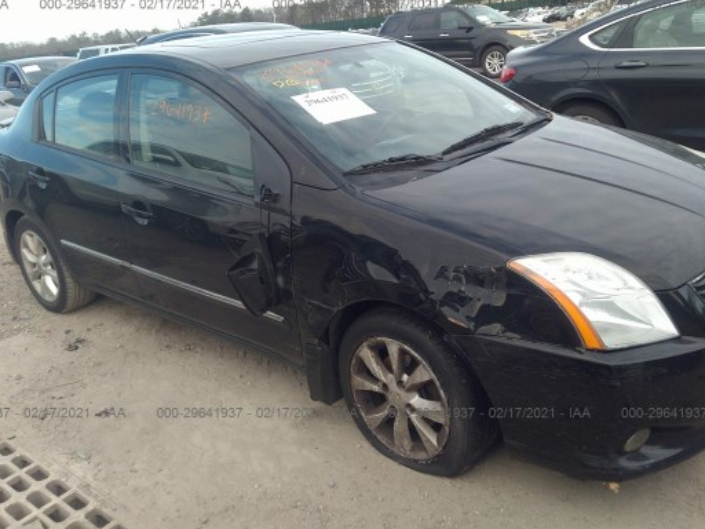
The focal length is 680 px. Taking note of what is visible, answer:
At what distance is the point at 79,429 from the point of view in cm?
326

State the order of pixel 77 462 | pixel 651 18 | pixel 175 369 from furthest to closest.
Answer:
pixel 651 18
pixel 175 369
pixel 77 462

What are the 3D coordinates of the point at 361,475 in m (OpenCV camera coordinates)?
(0.04, 0.84, 2.71)

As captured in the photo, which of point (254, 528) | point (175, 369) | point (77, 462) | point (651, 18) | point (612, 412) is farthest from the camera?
point (651, 18)

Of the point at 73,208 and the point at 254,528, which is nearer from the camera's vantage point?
the point at 254,528

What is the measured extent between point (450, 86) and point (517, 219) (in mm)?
1468

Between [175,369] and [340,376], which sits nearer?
[340,376]

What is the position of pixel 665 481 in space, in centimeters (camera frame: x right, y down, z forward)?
(116, 80, 248)

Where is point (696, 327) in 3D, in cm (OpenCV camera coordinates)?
(110, 20, 213)

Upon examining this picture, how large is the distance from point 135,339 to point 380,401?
76.0 inches

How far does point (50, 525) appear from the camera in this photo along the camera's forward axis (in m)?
2.66

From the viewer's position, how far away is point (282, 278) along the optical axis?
2796mm

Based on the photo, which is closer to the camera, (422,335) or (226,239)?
(422,335)

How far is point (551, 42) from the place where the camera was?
19.9 feet

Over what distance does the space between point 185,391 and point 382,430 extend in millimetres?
1186

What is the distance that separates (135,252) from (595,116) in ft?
13.5

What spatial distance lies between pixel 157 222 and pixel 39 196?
1257 mm

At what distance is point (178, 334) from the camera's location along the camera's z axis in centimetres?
407

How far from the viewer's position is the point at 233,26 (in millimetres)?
9812

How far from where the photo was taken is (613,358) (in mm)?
2066

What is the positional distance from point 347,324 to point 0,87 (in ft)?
40.9

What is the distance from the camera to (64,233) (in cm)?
402

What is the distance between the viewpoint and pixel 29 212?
4250 mm
